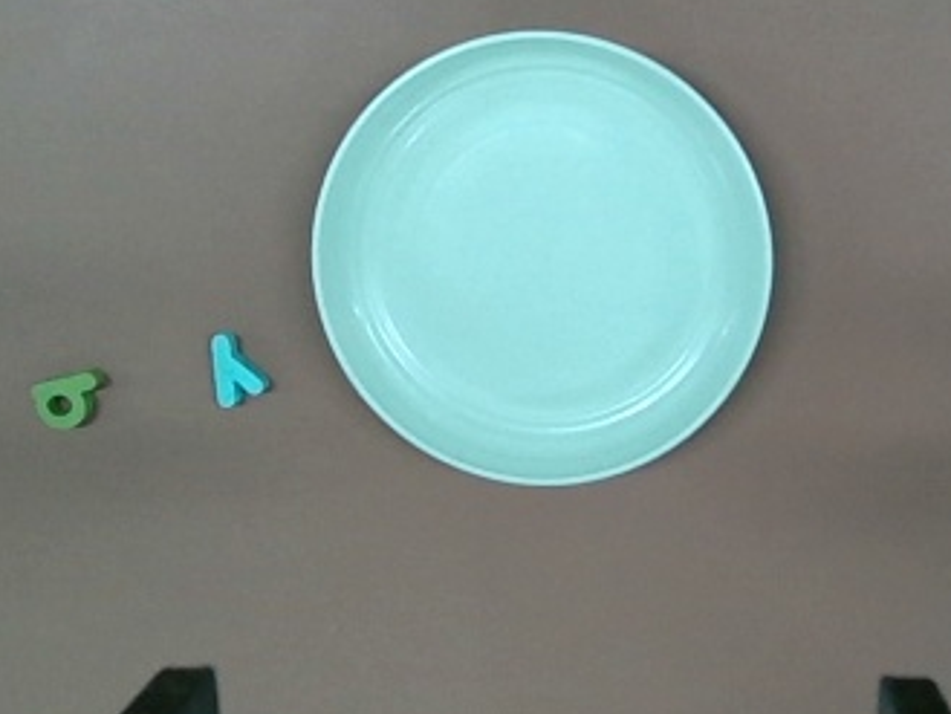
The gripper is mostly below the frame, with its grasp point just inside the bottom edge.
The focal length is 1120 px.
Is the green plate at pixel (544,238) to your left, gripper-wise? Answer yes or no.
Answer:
yes
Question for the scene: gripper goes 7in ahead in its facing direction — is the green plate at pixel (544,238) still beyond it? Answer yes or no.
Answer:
yes
